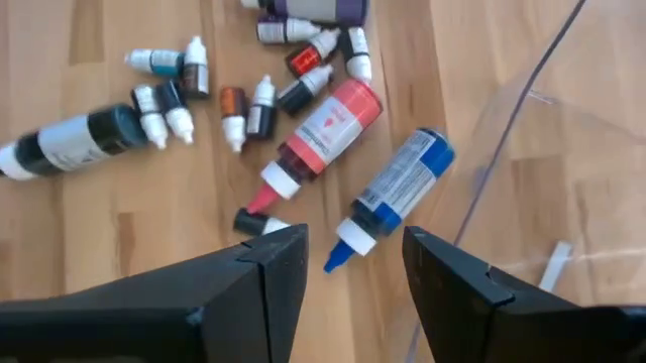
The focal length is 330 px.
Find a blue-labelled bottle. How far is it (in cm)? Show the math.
Position in the image: (397, 197)
Opposite edges: (326, 272), (442, 136)
Span in pixels = √((442 - 326)² + (272 - 136)²) = 179 px
Actual span ≈ 12.2 cm
Distance from the camera = focal length × actual span / span in pixels = 330 × 12.2 / 179 = 22.5 cm
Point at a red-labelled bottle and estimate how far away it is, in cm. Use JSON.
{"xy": [322, 135], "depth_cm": 22.2}
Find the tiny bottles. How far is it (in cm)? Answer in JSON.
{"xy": [233, 104], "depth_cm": 24.5}
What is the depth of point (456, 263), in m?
0.08
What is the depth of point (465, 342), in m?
0.07
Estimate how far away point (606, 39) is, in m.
0.25
